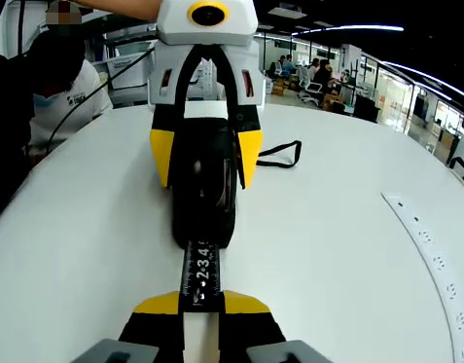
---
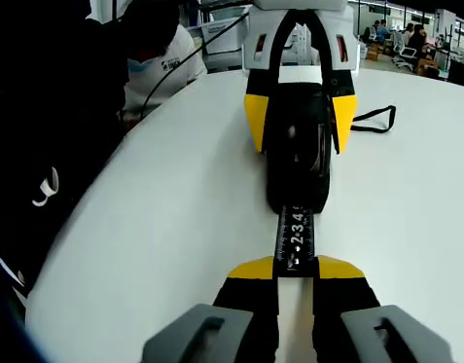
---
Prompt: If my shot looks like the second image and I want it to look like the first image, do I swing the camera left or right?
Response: Right

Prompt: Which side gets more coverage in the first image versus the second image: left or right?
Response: Right

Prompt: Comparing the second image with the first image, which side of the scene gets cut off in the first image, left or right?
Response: Left

